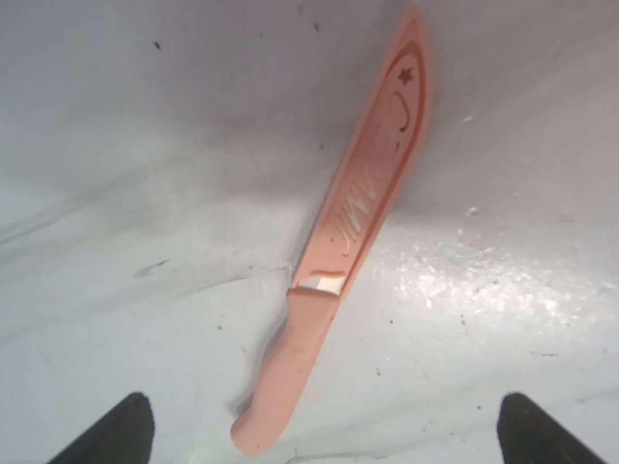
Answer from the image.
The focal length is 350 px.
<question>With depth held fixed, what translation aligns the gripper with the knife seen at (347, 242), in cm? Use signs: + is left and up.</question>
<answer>(-0.6, +2.9)</answer>
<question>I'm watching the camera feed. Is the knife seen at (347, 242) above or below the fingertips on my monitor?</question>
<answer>above</answer>
